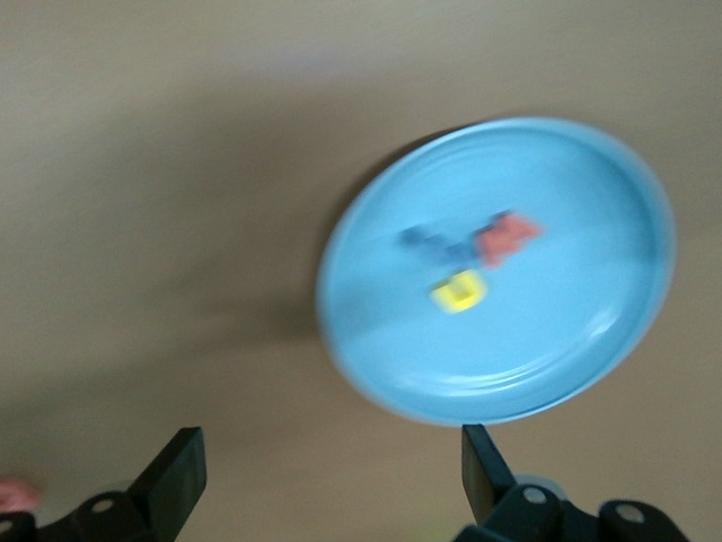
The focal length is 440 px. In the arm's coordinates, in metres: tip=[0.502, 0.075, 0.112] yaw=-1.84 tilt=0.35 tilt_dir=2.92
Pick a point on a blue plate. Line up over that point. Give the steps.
Blue plate: at (498, 270)
Going straight down, the gripper lands at: (338, 298)
Gap right in the picture ≈ 0.097 m
Gap up in the picture ≈ 0.008 m
Picture right, in the arm's axes = (cos(yaw), sin(yaw)) = (cos(-1.84), sin(-1.84)) = (-0.266, -0.964)
Picture up, in the arm's axes = (-sin(yaw), cos(yaw)) = (0.964, -0.266)
Move = gap right × picture right + gap up × picture up = 0.097 × (-0.266, -0.964) + 0.008 × (0.964, -0.266) = (-0.018, -0.096) m
Target = tip + move = (0.502, 0.075) + (-0.018, -0.096) = (0.484, -0.021) m
Length of the move = √((-0.018)² + (-0.096)²) = 0.098 m
Lined up before the move (within 0.02 m)? 0.098 ≥ 0.02, so no
